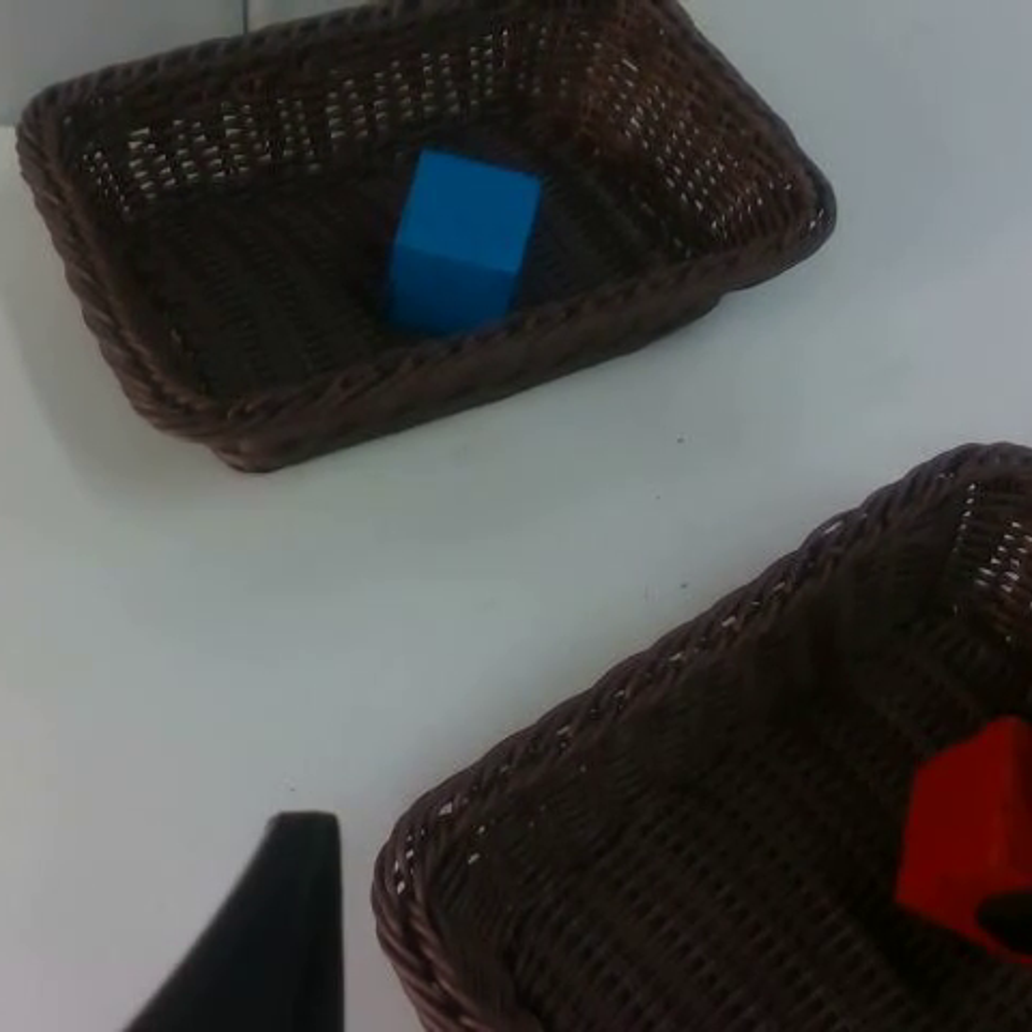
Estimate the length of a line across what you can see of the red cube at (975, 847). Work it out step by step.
Real size ≈ 6.3 cm
Opposite edges: (975, 736), (975, 942)
Size in pixels = 942 − 736 = 206 px
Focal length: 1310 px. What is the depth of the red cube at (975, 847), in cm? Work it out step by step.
Distance = focal length × real size ÷ size in pixels = 1310 × 6.3 ÷ 206 = 40.1 cm
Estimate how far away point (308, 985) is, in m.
0.080
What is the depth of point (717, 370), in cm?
56.5
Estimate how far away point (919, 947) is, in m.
0.427
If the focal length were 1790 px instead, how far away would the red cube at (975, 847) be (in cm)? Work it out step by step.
Distance = focal length × real size ÷ size in pixels = 1790 × 6.3 ÷ 206 = 54.7 cm
